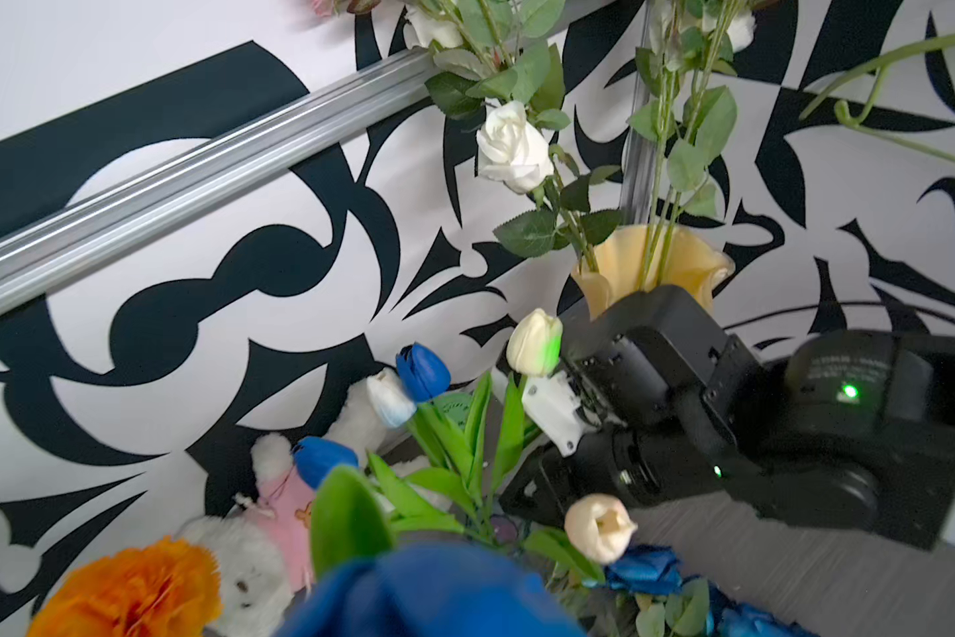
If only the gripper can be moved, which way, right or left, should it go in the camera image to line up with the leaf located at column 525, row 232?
right

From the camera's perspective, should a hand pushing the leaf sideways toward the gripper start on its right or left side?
right

